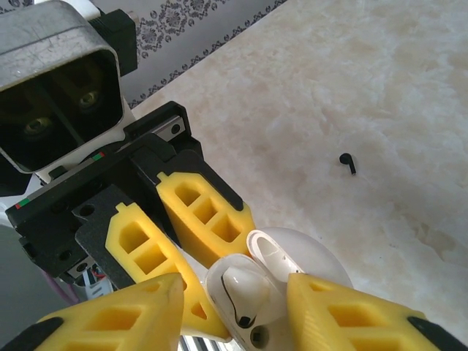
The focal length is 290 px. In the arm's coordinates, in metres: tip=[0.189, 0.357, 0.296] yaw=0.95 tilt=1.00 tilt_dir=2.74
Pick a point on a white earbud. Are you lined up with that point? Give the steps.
White earbud: at (246, 287)
Going straight down, the gripper lands at: (238, 288)
Error right in the image: about 0.002 m
Error up in the image: about 0.000 m
Image right, in the arm's axes = (cos(yaw), sin(yaw)) = (cos(0.95), sin(0.95)) = (0.582, 0.813)
Image up, in the arm's axes = (-sin(yaw), cos(yaw)) = (-0.813, 0.582)
Move = error right * image right + error up * image up = 0.002 * (0.582, 0.813) + 0.000 * (-0.813, 0.582) = (0.001, 0.002) m
Target = tip + move = (0.189, 0.357) + (0.001, 0.002) = (0.190, 0.359) m
Distance to move = sqrt(0.001^2 + 0.002^2) = 0.002 m
Lined up (within 0.02 m)? 0.002 < 0.02, so yes
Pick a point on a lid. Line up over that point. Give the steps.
Lid: at (287, 251)
Going straight down, the gripper lands at: (238, 288)
Error right in the image: about 0.018 m
Error up in the image: about 0.009 m
Image right, in the arm's axes = (cos(yaw), sin(yaw)) = (cos(0.95), sin(0.95)) = (0.582, 0.813)
Image up, in the arm's axes = (-sin(yaw), cos(yaw)) = (-0.813, 0.582)
Move = error right * image right + error up * image up = 0.018 * (0.582, 0.813) + 0.009 * (-0.813, 0.582) = (0.003, 0.020) m
Target = tip + move = (0.189, 0.357) + (0.003, 0.020) = (0.192, 0.377) m
Distance to move = sqrt(0.003^2 + 0.020^2) = 0.02022 m
Lined up to begin with (within 0.02 m)? 0.02022 >= 0.02, so no
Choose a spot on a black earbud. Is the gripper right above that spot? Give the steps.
Black earbud: at (345, 159)
Going straight down, the gripper lands at: (238, 288)
Error right in the image: about 0.072 m
Error up in the image: about 0.203 m
Image right, in the arm's axes = (cos(yaw), sin(yaw)) = (cos(0.95), sin(0.95)) = (0.582, 0.813)
Image up, in the arm's axes = (-sin(yaw), cos(yaw)) = (-0.813, 0.582)
Move = error right * image right + error up * image up = 0.072 * (0.582, 0.813) + 0.203 * (-0.813, 0.582) = (-0.123, 0.177) m
Target = tip + move = (0.189, 0.357) + (-0.123, 0.177) = (0.066, 0.534) m
Distance to move = sqrt((-0.123)^2 + 0.177^2) = 0.216 m
Lined up (within 0.02 m)? 0.216 >= 0.02, so no
